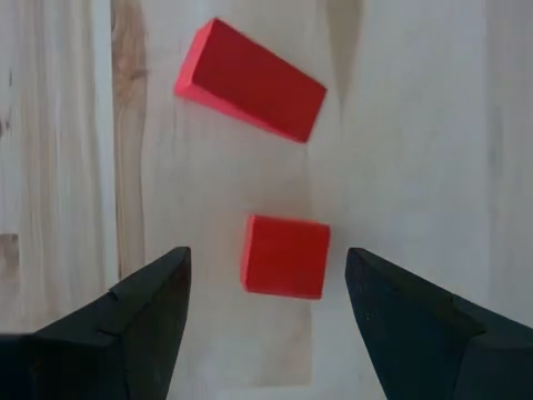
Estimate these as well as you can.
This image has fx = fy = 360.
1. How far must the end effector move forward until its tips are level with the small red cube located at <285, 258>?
About 0.029 meters along the axis.
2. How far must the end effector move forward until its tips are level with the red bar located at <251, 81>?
About 0.066 meters along the axis.
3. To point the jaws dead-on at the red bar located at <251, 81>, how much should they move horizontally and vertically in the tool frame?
The gripper should go 0.006 meters left and 0.052 meters up.
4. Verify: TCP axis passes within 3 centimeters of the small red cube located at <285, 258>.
yep
